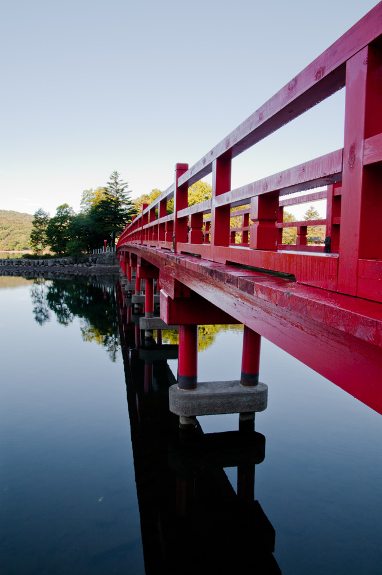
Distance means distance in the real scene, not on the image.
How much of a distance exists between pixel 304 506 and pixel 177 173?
539cm

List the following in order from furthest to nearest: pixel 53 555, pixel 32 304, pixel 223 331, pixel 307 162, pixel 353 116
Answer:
1. pixel 32 304
2. pixel 223 331
3. pixel 53 555
4. pixel 307 162
5. pixel 353 116

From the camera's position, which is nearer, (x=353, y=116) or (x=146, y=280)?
(x=353, y=116)

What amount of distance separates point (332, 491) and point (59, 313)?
19653mm

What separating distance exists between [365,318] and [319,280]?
0.64 metres

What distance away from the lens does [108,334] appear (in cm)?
1792

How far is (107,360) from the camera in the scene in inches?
552

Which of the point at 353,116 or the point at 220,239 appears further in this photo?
the point at 220,239

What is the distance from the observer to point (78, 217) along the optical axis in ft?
190

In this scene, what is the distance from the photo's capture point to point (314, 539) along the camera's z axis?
522 centimetres

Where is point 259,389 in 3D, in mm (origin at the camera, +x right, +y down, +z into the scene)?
(1321, 1956, 7455)

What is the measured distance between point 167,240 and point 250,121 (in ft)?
14.8

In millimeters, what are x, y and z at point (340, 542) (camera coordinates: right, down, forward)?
(1985, 3387, 5142)

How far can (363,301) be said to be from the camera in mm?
1554

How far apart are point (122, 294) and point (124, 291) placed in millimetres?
1433

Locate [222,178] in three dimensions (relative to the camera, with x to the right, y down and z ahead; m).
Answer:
(0.31, -1.07, 3.83)

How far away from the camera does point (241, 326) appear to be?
20.4 metres

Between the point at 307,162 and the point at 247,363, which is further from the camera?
the point at 247,363

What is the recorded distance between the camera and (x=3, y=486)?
6.36 m

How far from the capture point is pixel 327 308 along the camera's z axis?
60.7 inches

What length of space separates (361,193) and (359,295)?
1.37 feet

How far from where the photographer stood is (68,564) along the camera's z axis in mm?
4745

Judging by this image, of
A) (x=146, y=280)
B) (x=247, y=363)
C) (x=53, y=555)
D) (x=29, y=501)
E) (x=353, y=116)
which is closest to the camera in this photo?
(x=353, y=116)
